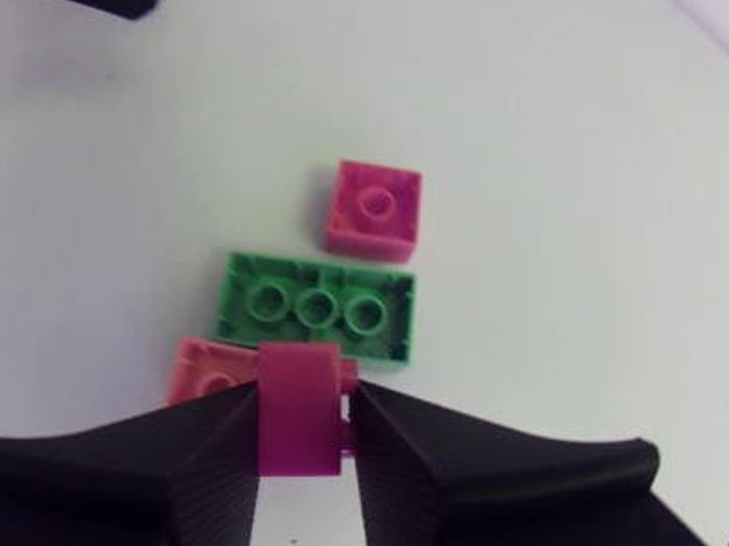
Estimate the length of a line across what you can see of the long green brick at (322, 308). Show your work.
True size ~ 6.4 cm
Endpoints: (221, 296), (411, 319)
Size in pixels = sqrt((411 - 221)**2 + (319 - 296)**2) = 191 px
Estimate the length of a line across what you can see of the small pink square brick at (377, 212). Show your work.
True size ~ 3.2 cm
Endpoints: (331, 205), (417, 219)
Size in pixels = sqrt((417 - 331)**2 + (219 - 205)**2) = 87 px
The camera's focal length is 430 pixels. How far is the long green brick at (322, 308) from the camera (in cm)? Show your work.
Distance = focal length * true size / size in pixels = 430 * 6.4 / 191 = 14.4 cm
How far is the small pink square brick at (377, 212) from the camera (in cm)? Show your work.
Distance = focal length * true size / size in pixels = 430 * 3.2 / 87 = 15.8 cm
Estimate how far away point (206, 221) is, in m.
0.172
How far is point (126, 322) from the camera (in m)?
0.157
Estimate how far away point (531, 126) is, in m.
0.192
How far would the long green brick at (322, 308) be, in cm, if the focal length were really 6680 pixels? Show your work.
Distance = focal length * true size / size in pixels = 6680 * 6.4 / 191 = 223.8 cm
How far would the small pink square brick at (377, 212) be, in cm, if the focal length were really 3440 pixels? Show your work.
Distance = focal length * true size / size in pixels = 3440 * 3.2 / 87 = 126.5 cm
